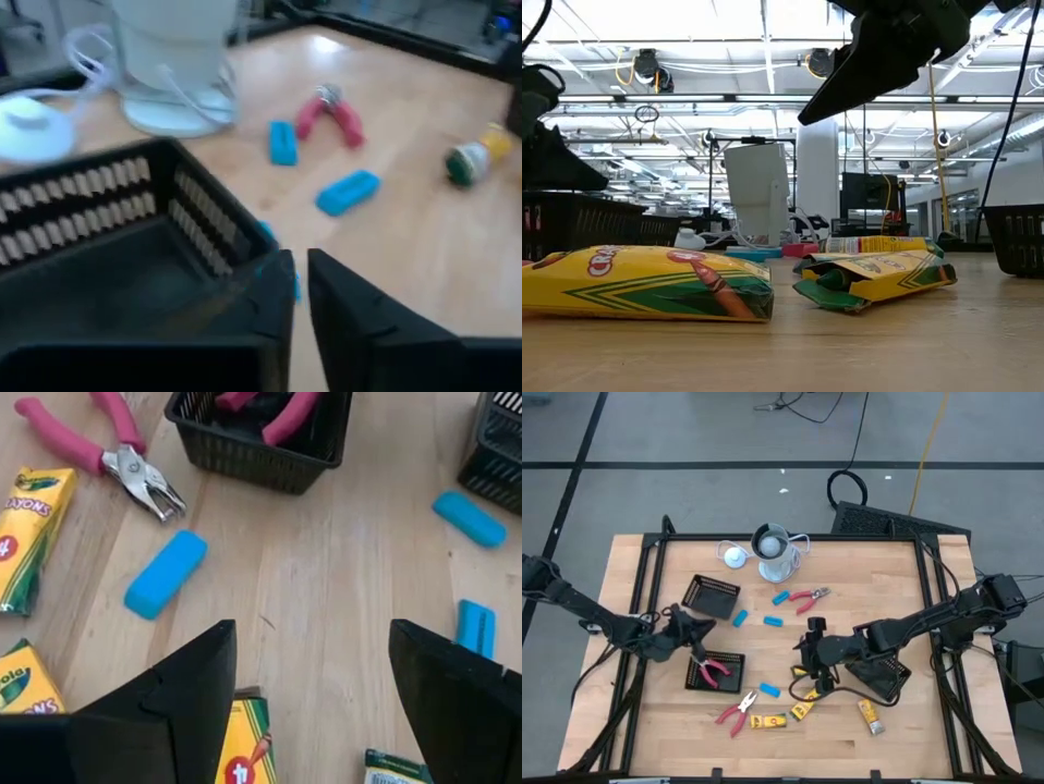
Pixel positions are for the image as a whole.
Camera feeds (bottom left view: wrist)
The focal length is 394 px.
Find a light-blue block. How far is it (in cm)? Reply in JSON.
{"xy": [164, 575], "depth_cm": 23.4}
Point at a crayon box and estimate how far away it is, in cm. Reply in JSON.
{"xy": [238, 764], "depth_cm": 19.1}
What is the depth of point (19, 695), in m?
0.18
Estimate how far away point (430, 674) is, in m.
0.08
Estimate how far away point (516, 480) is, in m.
0.30
